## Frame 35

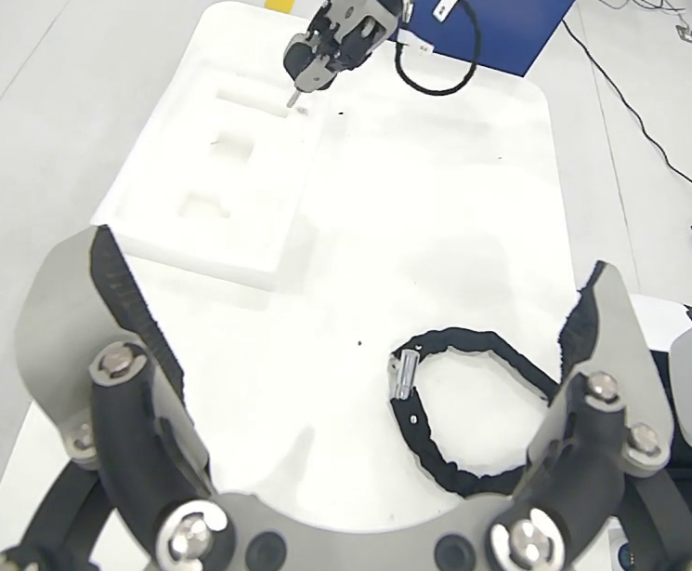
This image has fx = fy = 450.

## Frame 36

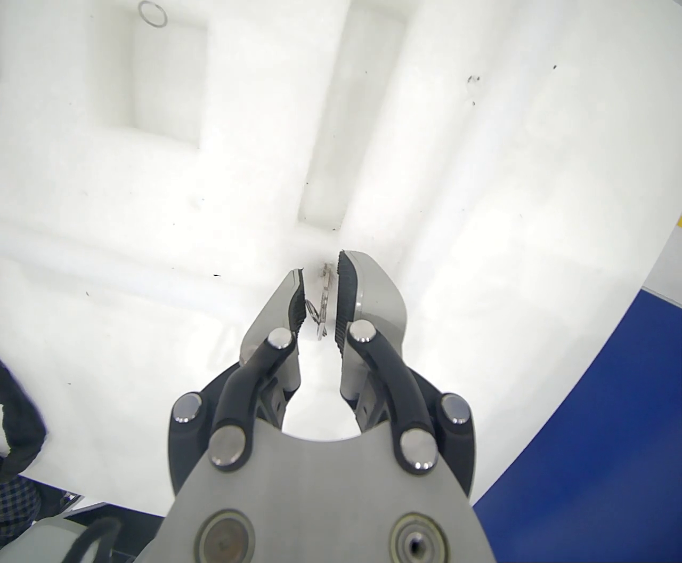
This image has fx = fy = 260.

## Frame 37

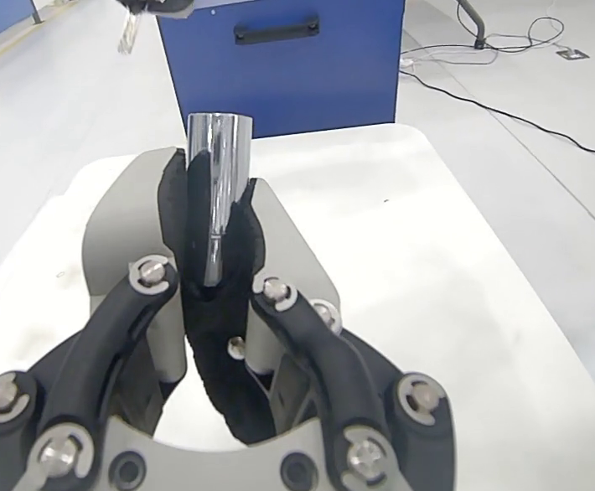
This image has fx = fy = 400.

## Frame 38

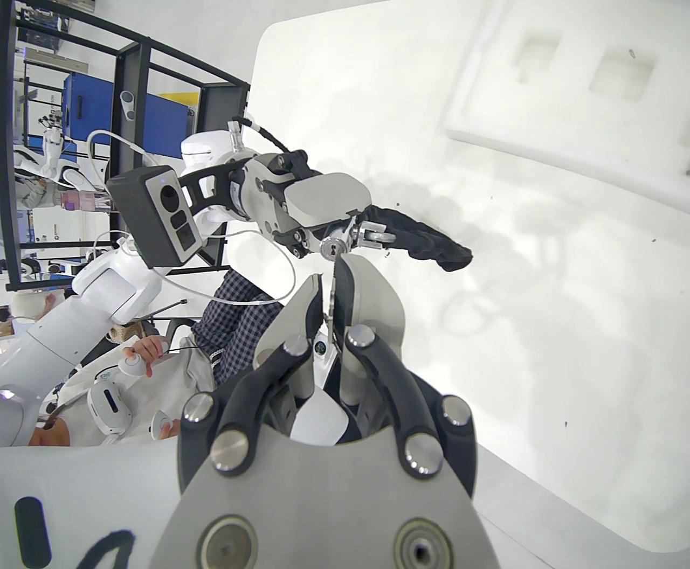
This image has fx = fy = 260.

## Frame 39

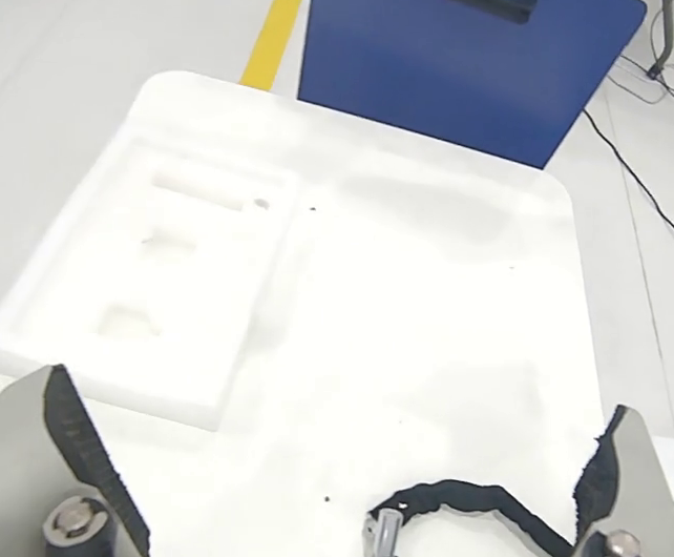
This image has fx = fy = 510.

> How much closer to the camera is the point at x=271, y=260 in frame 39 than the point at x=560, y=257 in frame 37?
0.79m
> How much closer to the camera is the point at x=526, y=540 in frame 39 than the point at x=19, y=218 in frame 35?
0.68m
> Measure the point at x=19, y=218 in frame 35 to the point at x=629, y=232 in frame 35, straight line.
1.85m
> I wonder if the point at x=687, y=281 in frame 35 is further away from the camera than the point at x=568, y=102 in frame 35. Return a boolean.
false
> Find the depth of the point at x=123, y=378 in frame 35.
0.08m
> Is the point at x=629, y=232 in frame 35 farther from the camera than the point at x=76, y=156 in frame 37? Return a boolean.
false
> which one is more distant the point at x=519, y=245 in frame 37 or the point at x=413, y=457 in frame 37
the point at x=519, y=245 in frame 37
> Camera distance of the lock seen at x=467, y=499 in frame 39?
0.42m
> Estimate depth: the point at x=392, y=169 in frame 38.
0.42m
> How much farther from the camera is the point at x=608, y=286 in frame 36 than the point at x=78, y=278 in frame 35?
0.10m
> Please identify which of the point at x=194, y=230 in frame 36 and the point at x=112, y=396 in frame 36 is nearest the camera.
the point at x=194, y=230 in frame 36
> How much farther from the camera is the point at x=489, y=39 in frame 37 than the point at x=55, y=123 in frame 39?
1.08m
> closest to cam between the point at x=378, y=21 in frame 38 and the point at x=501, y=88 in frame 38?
the point at x=501, y=88 in frame 38
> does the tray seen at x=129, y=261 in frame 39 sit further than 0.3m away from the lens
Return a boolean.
true
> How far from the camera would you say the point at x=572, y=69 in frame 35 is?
1.80m
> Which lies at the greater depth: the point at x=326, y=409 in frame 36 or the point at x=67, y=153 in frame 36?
the point at x=326, y=409 in frame 36
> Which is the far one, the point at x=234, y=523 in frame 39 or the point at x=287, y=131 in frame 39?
the point at x=287, y=131 in frame 39
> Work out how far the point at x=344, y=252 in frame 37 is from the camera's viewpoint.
0.49m
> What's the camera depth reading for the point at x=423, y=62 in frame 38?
0.37m
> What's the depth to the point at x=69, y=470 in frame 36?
0.28m
